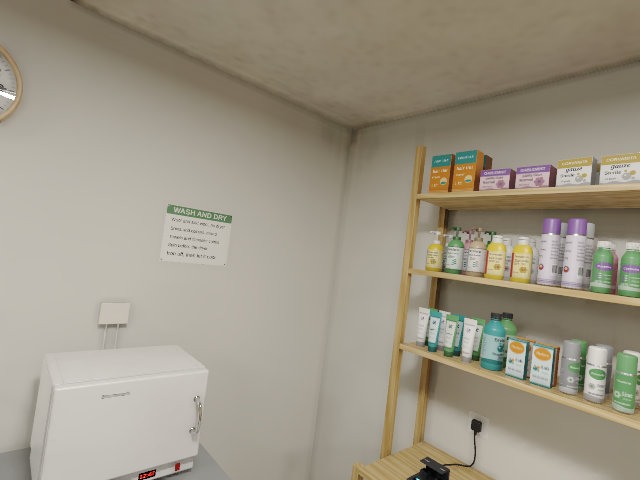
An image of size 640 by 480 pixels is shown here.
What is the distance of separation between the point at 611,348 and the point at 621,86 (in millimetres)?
864

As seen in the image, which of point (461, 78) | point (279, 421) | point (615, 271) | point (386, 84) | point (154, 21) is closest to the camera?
point (615, 271)

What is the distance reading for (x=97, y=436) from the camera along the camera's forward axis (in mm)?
984

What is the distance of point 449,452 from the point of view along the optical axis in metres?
1.50

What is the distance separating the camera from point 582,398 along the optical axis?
102.2 centimetres

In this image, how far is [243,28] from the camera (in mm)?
1292

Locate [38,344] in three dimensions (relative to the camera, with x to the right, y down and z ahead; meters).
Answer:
(-0.969, 0.360, 1.248)

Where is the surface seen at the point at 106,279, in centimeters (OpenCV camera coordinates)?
(-80.8, 14.9, 137.3)

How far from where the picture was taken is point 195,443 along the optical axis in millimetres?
1168

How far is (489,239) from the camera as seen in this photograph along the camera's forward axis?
1.49 meters

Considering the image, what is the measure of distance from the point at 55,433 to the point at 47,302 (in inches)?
20.21

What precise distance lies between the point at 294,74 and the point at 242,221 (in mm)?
701

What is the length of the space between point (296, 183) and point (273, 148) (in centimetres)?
22.0

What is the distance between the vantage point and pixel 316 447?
208.3 centimetres

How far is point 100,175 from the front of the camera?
1.34 m

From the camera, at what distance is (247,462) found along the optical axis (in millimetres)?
1823

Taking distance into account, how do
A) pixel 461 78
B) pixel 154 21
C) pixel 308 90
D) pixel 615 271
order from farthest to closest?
pixel 308 90, pixel 461 78, pixel 154 21, pixel 615 271

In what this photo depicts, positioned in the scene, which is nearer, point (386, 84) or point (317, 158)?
point (386, 84)

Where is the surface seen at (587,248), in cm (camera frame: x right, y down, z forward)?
(81.5, 2.6, 110.6)

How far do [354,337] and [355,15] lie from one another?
1489mm

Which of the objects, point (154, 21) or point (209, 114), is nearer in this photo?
point (154, 21)

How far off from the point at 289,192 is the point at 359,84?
0.63m

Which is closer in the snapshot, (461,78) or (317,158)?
(461,78)
